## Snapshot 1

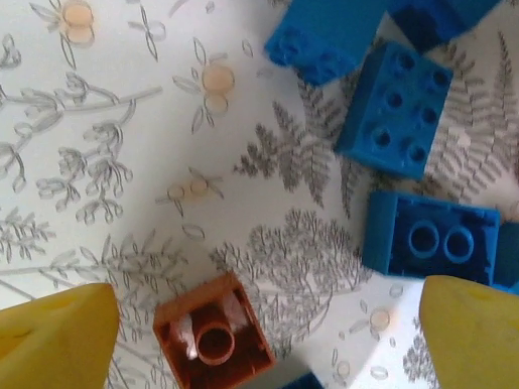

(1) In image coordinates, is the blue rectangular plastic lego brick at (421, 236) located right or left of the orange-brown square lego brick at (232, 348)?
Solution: right
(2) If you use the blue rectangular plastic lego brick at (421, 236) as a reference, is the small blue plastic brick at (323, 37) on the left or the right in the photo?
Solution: left
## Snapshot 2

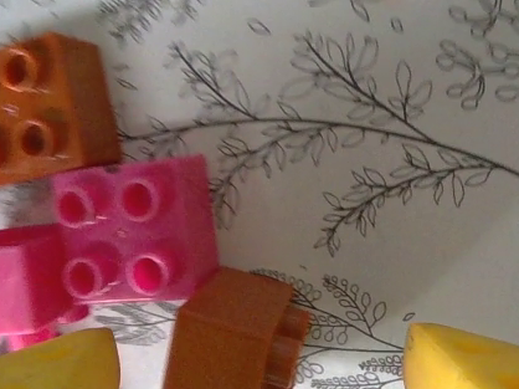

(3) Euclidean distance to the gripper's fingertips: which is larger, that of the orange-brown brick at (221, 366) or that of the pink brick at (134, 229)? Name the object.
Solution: the pink brick
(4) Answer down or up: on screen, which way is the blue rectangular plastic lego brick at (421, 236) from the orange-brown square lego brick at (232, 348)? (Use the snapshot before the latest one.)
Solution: up
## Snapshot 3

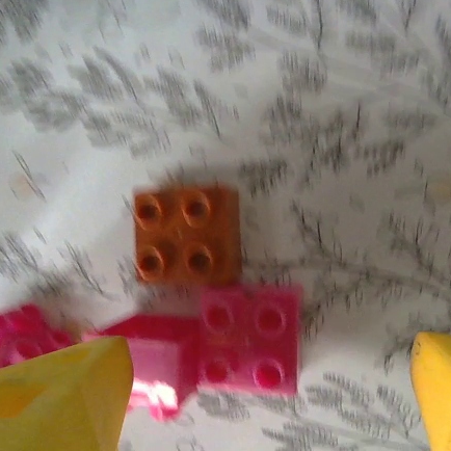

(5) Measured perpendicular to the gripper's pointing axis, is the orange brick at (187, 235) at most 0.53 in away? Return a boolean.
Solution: false
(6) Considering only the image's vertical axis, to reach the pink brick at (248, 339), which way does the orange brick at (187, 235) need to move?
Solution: down
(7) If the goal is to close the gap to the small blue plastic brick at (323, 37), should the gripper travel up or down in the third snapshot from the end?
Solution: up
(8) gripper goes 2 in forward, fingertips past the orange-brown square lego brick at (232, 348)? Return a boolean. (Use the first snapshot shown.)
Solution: true
